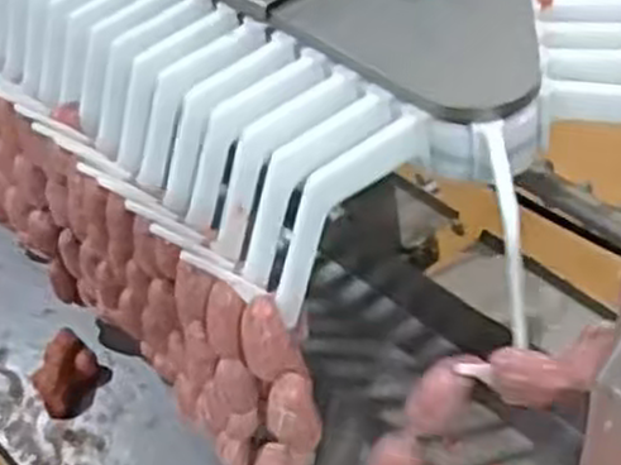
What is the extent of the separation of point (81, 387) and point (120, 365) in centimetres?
5.1

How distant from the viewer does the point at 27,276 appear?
4.166 feet

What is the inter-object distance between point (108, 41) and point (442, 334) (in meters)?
0.465

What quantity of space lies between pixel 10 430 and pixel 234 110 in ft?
1.668

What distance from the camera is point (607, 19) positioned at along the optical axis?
76.9 cm

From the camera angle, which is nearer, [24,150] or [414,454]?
[414,454]

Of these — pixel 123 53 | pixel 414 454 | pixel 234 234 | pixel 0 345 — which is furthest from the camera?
pixel 0 345

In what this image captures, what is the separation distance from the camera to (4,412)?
1.094 m

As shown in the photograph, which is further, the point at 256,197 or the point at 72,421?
the point at 72,421

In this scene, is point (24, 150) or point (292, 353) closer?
point (292, 353)

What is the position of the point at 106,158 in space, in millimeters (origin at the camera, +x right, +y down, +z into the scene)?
(-173, -63, 864)

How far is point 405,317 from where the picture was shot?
109.0 cm

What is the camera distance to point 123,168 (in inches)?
33.48

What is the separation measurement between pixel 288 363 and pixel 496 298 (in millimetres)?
462

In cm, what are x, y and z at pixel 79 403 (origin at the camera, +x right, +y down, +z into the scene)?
(-24.6, 18.3, 108.1)

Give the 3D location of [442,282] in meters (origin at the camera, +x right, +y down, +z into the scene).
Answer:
(0.150, 0.057, 1.122)

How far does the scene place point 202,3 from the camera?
2.835 ft

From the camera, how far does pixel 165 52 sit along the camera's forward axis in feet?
2.683

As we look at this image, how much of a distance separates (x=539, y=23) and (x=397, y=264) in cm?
41.1

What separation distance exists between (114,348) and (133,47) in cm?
43.3

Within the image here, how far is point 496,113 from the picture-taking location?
0.667 meters

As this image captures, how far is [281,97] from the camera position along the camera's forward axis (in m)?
0.745

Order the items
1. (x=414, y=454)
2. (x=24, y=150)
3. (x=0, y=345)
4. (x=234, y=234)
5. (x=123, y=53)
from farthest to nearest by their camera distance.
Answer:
(x=0, y=345), (x=24, y=150), (x=123, y=53), (x=234, y=234), (x=414, y=454)
